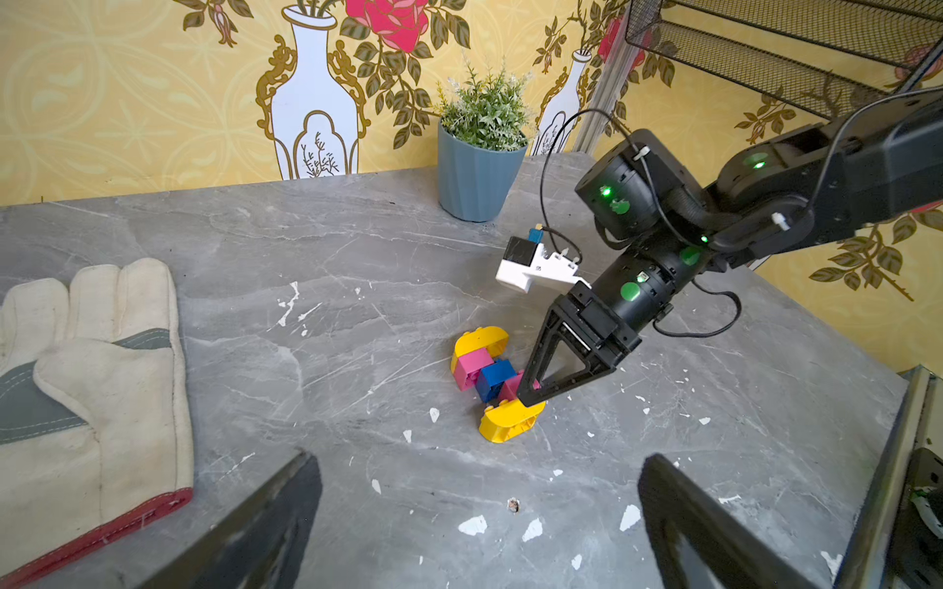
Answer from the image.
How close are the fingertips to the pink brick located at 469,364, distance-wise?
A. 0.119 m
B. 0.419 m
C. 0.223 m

C

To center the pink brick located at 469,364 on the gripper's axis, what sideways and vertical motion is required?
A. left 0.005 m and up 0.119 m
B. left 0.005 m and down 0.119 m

B

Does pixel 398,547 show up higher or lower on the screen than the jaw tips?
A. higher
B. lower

B

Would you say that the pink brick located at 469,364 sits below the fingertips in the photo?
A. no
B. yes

A

